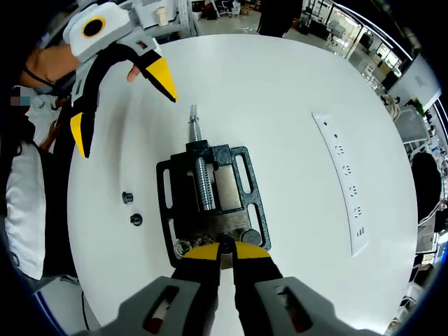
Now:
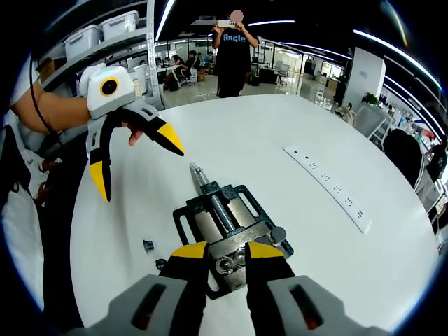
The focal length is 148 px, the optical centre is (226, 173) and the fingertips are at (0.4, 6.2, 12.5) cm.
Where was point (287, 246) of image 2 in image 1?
[266, 240]
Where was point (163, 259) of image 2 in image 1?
[139, 215]
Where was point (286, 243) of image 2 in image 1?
[267, 236]
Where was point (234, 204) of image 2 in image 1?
[222, 173]
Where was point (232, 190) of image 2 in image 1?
[226, 152]
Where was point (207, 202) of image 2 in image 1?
[192, 163]
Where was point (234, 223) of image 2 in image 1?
[214, 200]
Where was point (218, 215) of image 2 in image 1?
[198, 184]
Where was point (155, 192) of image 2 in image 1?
[148, 137]
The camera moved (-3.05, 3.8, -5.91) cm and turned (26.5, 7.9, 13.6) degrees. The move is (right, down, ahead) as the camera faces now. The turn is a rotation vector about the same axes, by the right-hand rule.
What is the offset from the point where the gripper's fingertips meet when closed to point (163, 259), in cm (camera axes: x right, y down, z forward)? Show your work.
Match in image 1: (139, 215)
Lens distortion: significant, but it mostly cancels in the depth
Corrected for the turn = (139, 215) rotated by (-26.5, -7.9, -13.6) degrees = (97, 357)
Parallax in y = 357 - 259 = 98 px
Pixels from centre = 357 - 173 = 184 px
Depth = (focal length * move down - pixels from centre * move ahead) / parallax = (148 * 3.8 - 184 * (-5.91)) / 98 = (562.4 - (-1087.44)) / 98 = 1649.84 / 98 = 16.8 cm
Right of the camera ≈ -8.8 cm
Down from the camera ≈ 12.1 cm
From the fingertips = (right, down, depth) - fingertips = (-8.8, 12.1, 16.8) - (0.4, 6.2, 12.5) = (-9.2, 5.9, 4.3) cm
Between the fingers? no
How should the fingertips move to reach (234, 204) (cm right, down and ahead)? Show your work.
Match in image 1: (222, 173)
Lens distortion: small
Corrected for the turn = (222, 173) rotated by (-26.5, -7.9, -13.6) degrees = (209, 251)
Parallax in y = 251 - 204 = 47 px
Pixels from centre = 251 - 173 = 78 px
Depth = (focal length * move down - pixels from centre * move ahead) / parallax = (148 * 3.8 - 78 * (-5.91)) / 47 = (562.4 - (-460.98)) / 47 = 1023.38 / 47 = 21.8 cm
Right of the camera ≈ 1.2 cm
Down from the camera ≈ 4.7 cm
From the fingertips = (right, down, depth) - fingertips = (1.2, 4.7, 21.8) - (0.4, 6.2, 12.5) = (0.8, -1.5, 9.3) cm
Between the fingers? no
